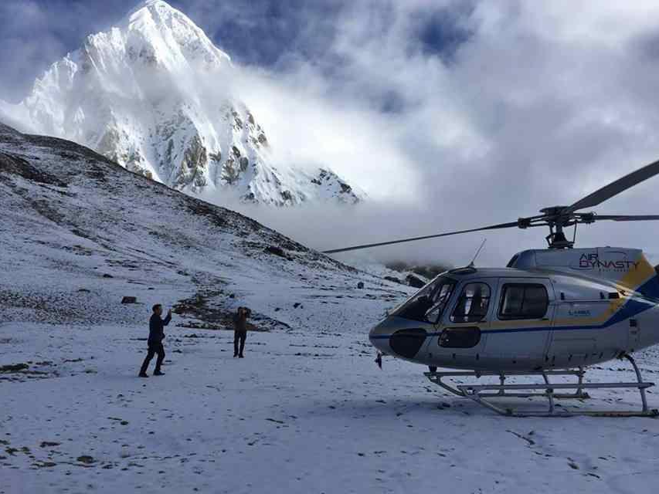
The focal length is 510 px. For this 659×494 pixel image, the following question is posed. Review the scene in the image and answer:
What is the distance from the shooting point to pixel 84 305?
30608 mm

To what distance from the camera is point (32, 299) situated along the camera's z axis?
1184 inches

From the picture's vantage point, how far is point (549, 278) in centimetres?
1071

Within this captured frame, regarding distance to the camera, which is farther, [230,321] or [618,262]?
[230,321]

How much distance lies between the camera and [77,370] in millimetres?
14239

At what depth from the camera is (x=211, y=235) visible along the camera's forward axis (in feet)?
239

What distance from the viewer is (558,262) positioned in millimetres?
11074

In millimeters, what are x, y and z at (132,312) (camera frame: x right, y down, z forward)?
(-11798, 3911, 30106)

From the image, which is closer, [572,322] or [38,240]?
[572,322]

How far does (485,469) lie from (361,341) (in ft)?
60.6

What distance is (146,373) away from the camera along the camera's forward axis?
13.7m

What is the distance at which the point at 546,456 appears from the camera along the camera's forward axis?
7.66 metres

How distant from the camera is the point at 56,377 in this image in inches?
522

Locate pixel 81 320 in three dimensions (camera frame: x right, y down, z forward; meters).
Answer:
(-13.59, 4.05, 27.51)

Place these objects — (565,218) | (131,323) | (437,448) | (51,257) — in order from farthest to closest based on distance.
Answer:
(51,257) → (131,323) → (565,218) → (437,448)

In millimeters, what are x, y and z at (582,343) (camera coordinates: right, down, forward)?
(5232, 2005, 10571)

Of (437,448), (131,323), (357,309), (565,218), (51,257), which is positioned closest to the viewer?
(437,448)

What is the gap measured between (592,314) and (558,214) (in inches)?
87.1

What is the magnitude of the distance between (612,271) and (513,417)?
4.05 metres

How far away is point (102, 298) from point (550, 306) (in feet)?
95.4

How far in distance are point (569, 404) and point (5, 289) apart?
3186 cm

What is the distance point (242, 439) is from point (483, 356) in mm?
4983

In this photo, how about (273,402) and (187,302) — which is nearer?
(273,402)
